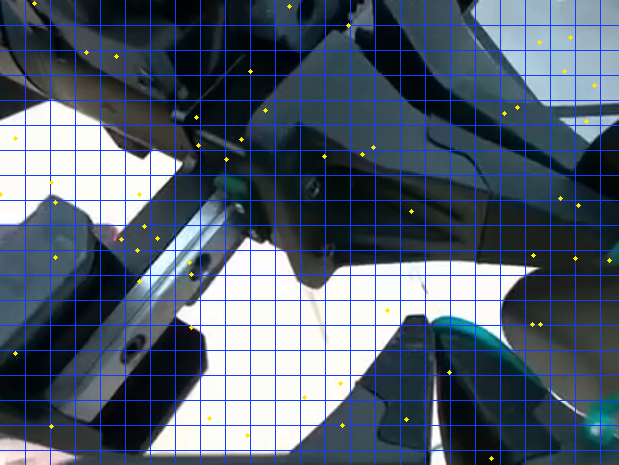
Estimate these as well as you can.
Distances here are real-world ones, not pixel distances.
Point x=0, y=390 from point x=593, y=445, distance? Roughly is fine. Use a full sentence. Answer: The distance of point x=0, y=390 from point x=593, y=445 is about 9 cm.
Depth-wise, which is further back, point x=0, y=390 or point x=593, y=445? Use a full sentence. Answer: Given point x=0, y=390 and point x=593, y=445, the farther one from the lens is point x=0, y=390.
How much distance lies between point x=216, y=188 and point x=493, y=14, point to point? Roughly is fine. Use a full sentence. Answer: distance from point x=216, y=188 to point x=493, y=14 is roughly 248 cm
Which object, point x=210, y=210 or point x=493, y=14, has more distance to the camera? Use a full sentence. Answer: Of point x=210, y=210 and point x=493, y=14, the camera is farther from point x=493, y=14.
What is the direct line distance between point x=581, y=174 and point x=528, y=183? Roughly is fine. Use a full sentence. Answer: The distance from point x=581, y=174 to point x=528, y=183 is 1 cm.
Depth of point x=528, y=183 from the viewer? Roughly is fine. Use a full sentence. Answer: From the viewpoint of this photo, point x=528, y=183 is 10 cm away.
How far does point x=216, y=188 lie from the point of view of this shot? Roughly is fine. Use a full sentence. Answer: Measured from the camera, point x=216, y=188 is 11 cm away.
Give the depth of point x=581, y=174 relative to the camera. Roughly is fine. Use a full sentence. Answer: The depth at point x=581, y=174 is 10 cm.
